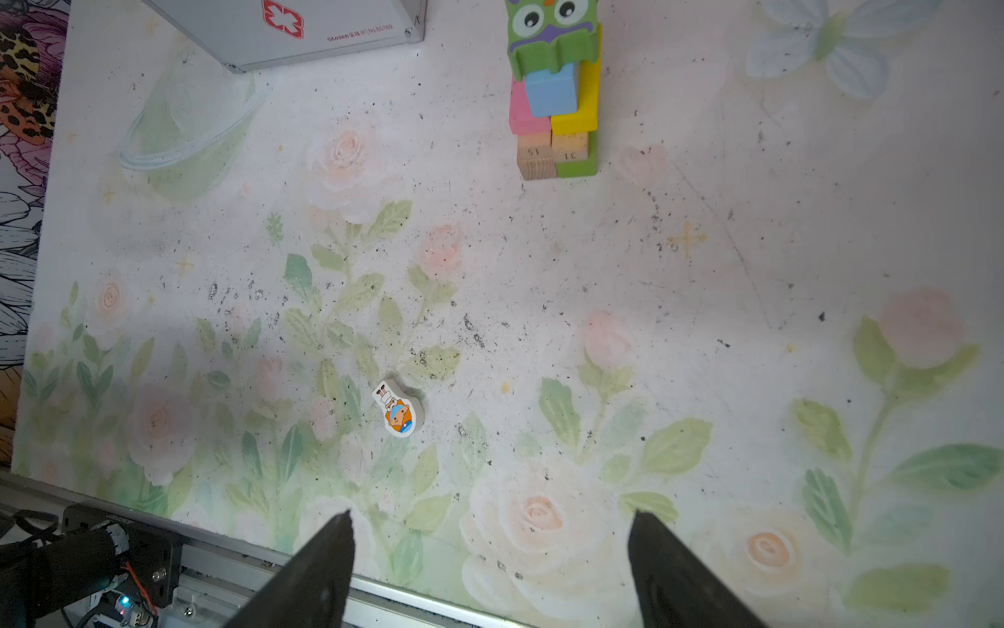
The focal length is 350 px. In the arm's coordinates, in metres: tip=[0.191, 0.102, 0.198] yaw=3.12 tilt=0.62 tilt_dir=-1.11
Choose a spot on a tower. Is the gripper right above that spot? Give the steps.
Tower: at (555, 87)
Spot straight below the gripper: (565, 419)
Gap right in the picture ≈ 0.007 m, ignoring height (the point only appears left of the landing spot because of the viewpoint)
Gap up in the picture ≈ 0.194 m
Picture right, in the arm's axes = (cos(yaw), sin(yaw)) = (cos(3.12), sin(3.12)) = (-1.000, 0.022)
Picture up, in the arm's axes = (-sin(yaw), cos(yaw)) = (-0.022, -1.000)
Move = gap right × picture right + gap up × picture up = 0.007 × (-1.000, 0.022) + 0.194 × (-0.022, -1.000) = (-0.011, -0.194) m
New position = tip + move = (0.191, 0.102) + (-0.011, -0.194) = (0.180, -0.092) m
Distance to move = √((-0.011)² + (-0.194)²) = 0.194 m
Lined up (within 0.02 m)? 0.194 ≥ 0.02, so no
